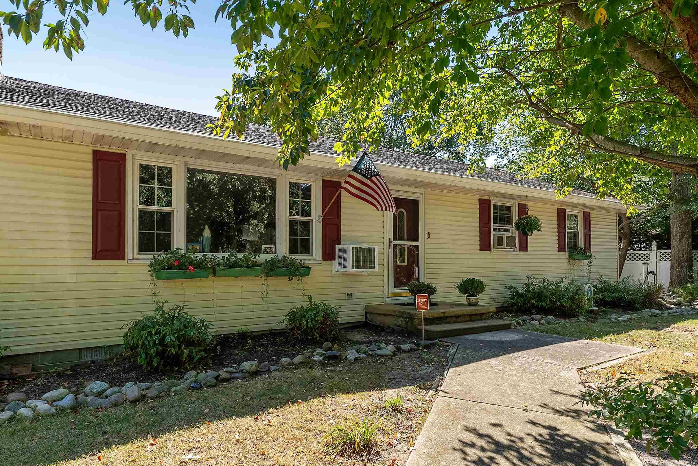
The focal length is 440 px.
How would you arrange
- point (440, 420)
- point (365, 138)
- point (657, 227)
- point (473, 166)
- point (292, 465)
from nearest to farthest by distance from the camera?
point (292, 465), point (440, 420), point (365, 138), point (473, 166), point (657, 227)

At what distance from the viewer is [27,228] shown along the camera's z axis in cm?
508

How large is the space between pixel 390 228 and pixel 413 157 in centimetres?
326

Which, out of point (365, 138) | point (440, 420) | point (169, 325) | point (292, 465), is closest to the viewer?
point (292, 465)

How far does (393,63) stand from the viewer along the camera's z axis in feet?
13.6

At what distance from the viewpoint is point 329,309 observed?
269 inches

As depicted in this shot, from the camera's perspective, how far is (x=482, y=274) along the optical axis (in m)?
10.4

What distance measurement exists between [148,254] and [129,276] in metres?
0.38

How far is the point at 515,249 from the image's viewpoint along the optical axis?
36.3 feet

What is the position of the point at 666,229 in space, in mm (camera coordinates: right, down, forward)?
(13080, -189, 19737)

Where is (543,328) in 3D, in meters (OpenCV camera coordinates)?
(3.58, 1.75, 8.74)

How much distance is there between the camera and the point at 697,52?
10.5 ft

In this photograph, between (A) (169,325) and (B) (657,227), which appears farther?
(B) (657,227)

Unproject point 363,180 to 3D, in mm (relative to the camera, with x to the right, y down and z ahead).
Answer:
(205, -829, 6965)

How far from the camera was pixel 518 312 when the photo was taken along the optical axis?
10.6m

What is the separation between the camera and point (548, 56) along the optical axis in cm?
699

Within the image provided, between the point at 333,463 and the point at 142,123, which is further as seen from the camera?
the point at 142,123

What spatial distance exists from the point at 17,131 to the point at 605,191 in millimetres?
8897

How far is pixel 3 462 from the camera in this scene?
2950 millimetres

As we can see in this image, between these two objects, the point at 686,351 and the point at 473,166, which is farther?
the point at 473,166

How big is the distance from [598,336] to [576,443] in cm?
507

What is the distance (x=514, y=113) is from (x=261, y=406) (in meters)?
6.70

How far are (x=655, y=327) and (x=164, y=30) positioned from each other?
9.87 metres
